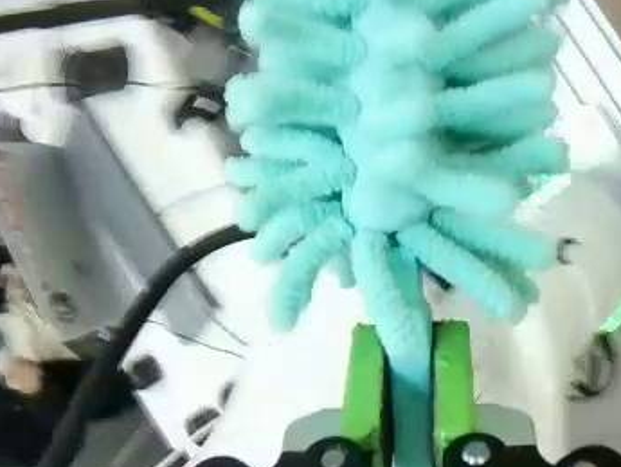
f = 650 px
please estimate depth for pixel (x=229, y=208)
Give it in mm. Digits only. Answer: 852
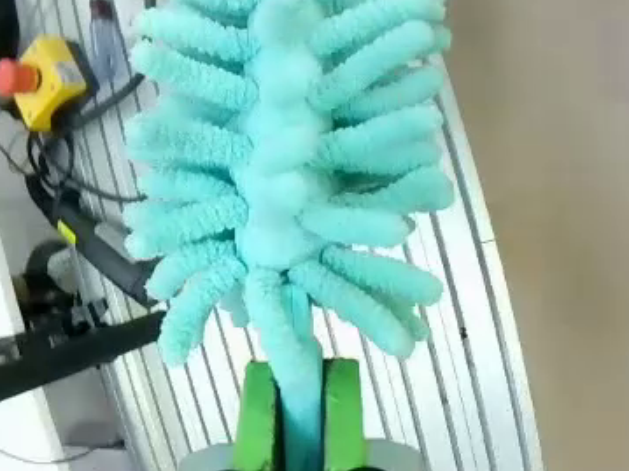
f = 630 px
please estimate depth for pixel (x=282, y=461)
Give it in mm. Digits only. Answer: 121
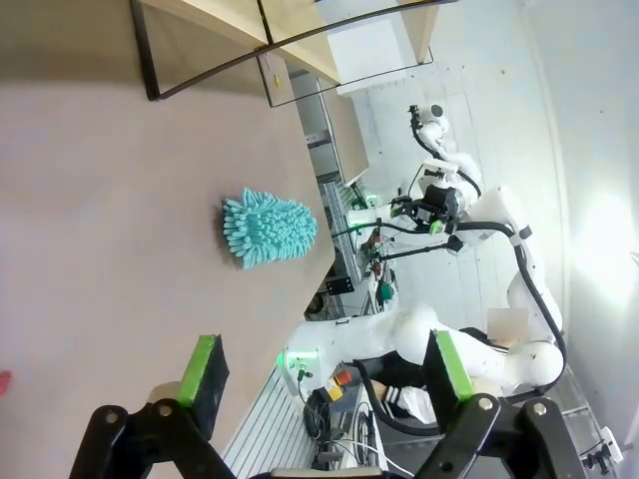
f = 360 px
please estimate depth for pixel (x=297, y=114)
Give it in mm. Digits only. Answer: 915
